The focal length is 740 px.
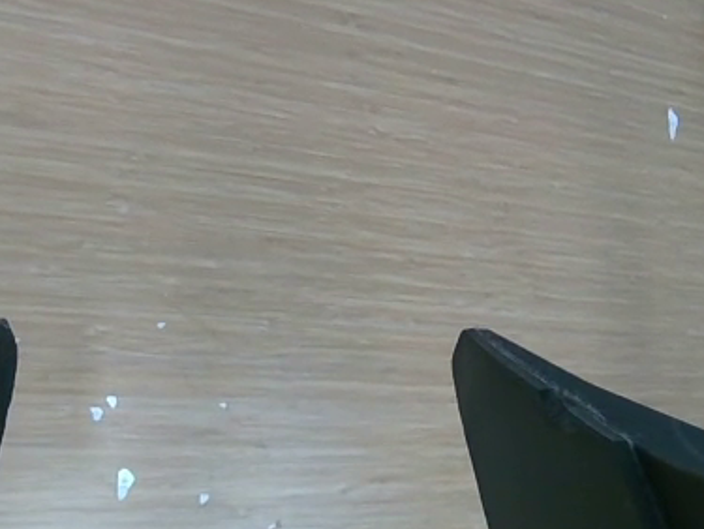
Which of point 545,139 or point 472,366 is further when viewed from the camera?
point 545,139

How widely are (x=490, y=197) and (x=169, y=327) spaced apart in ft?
0.847

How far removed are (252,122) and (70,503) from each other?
252 mm

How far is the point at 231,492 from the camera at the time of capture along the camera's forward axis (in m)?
0.423

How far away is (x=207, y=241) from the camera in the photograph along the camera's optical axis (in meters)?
0.442

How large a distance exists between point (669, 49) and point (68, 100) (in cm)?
52.2

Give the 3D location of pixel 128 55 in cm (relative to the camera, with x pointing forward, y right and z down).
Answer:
(43.7, -13.7, -12.9)

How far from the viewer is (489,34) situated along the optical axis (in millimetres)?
581

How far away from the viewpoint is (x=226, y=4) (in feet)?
1.559

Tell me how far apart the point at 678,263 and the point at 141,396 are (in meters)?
0.450

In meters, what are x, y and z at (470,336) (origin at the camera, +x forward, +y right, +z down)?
(0.147, 0.022, 0.014)

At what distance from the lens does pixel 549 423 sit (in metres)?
0.111

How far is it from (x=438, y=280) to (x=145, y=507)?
0.243m

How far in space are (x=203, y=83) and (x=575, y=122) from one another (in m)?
0.308

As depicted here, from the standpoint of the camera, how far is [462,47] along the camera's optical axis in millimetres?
565

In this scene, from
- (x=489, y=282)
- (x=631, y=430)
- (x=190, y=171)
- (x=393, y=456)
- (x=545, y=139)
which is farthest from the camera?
(x=545, y=139)

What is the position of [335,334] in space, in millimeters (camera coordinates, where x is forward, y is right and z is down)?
(472, -12, 44)

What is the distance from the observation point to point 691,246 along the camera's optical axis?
0.645 m

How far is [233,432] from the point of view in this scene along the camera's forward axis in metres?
0.430

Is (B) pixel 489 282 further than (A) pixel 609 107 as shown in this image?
No

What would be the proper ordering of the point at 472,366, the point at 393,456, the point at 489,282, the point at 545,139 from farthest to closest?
the point at 545,139 → the point at 489,282 → the point at 393,456 → the point at 472,366

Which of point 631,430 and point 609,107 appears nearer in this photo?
point 631,430

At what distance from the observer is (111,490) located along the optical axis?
39.0 cm
